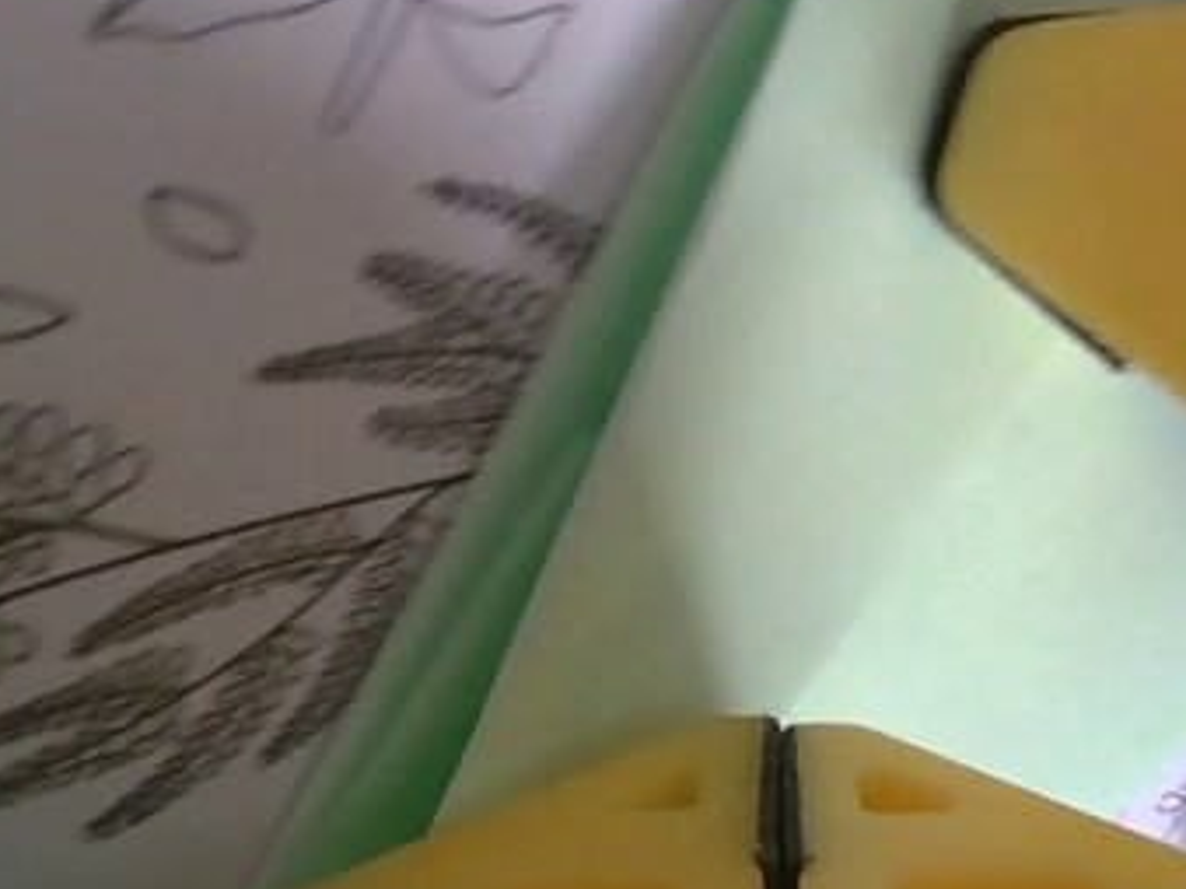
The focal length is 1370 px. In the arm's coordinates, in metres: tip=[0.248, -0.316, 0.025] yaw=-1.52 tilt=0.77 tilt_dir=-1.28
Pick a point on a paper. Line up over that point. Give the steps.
Paper: pixel (813, 460)
Going straight down, the gripper lands at: (684, 722)
Error right in the picture ≈ 0.013 m
Error up in the picture ≈ 0.017 m
Picture right, in the arm's axes = (cos(yaw), sin(yaw)) = (cos(-1.52), sin(-1.52)) = (0.051, -0.999)
Picture up, in the arm's axes = (-sin(yaw), cos(yaw)) = (0.999, 0.051)
Move = error right · picture right + error up · picture up = 0.013 · (0.051, -0.999) + 0.017 · (0.999, 0.051) = (0.018, -0.012) m
New position = tip + move = (0.248, -0.316) + (0.018, -0.012) = (0.266, -0.328) m
Distance to move = √(0.018² + (-0.012)²) = 0.022 m
Lined up already (within 0.02 m)? 0.022 ≥ 0.02, so no
